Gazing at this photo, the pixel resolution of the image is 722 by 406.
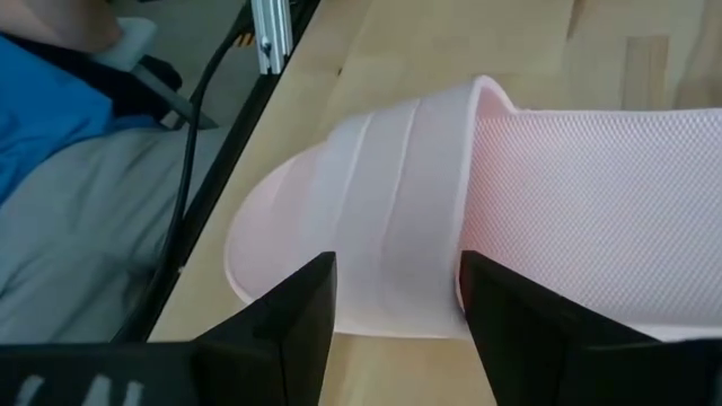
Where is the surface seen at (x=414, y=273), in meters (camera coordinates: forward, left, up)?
(0.114, -0.015, -0.022)

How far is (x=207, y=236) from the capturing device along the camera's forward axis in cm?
23.7

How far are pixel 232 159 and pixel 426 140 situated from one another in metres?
0.17

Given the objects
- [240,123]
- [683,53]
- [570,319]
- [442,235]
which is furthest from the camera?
[240,123]

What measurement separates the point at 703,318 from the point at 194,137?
0.30 m

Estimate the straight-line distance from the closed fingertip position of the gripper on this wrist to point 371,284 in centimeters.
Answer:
1.9

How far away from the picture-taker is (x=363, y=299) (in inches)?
4.96

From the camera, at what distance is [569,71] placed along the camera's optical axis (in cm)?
18.7

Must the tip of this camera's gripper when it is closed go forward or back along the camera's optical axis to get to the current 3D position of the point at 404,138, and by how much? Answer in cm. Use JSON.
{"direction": "forward", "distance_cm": 2.7}

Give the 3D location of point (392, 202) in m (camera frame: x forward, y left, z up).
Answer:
(0.127, -0.008, 0.000)

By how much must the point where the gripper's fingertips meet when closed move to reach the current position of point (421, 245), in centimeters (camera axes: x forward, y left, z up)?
(0.6, -0.6, 0.5)

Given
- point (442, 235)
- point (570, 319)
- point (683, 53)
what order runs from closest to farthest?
point (570, 319)
point (442, 235)
point (683, 53)

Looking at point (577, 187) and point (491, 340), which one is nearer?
point (491, 340)

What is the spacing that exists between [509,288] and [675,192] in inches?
3.48

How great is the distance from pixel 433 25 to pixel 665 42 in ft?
0.41

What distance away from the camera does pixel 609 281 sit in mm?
119

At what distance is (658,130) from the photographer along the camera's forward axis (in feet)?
0.43

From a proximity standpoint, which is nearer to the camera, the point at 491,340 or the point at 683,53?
the point at 491,340

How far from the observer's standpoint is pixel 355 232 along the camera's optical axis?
13.2 centimetres

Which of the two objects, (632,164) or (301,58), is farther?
(301,58)

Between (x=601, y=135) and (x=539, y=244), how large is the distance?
1.94 inches

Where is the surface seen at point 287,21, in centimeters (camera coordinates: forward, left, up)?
(27.2, 6.1, 13.6)

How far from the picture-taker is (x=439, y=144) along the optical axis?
126 millimetres

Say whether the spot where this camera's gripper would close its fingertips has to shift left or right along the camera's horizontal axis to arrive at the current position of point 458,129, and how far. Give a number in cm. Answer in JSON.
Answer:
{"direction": "right", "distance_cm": 2.1}

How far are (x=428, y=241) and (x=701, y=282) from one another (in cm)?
8.5

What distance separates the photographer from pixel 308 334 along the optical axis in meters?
0.07

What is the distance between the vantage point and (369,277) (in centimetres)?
12.4
